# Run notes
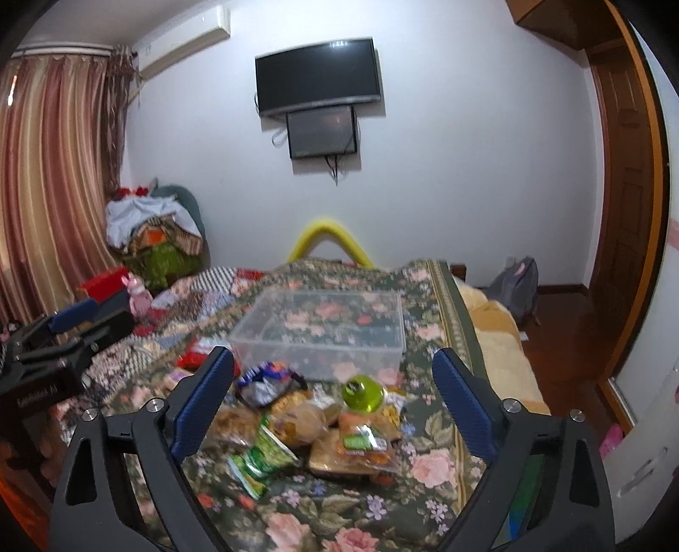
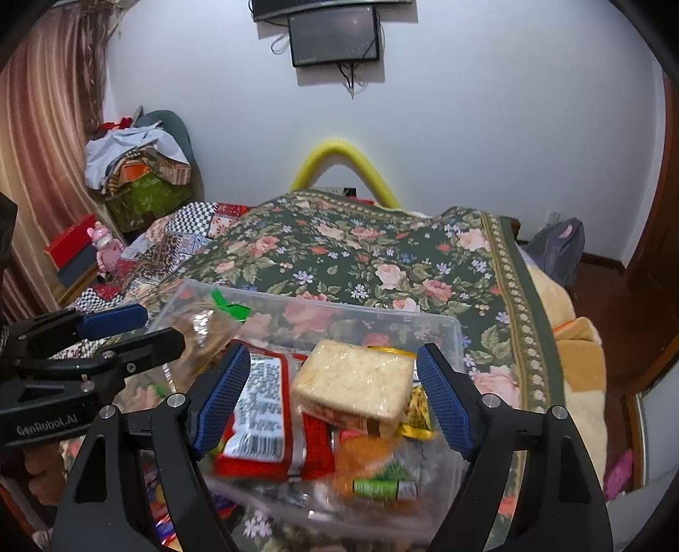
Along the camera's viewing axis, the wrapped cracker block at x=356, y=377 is 0.165 m out.
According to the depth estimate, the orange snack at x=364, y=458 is 0.139 m from the camera.
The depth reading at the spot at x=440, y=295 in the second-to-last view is 0.592 m.
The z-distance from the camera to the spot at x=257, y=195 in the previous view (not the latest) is 1.600 m.
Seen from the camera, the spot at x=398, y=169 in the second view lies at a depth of 1.196 m.
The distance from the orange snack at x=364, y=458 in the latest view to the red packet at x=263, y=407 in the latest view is 0.076 m.
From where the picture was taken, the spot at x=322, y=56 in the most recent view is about 0.828 m away.
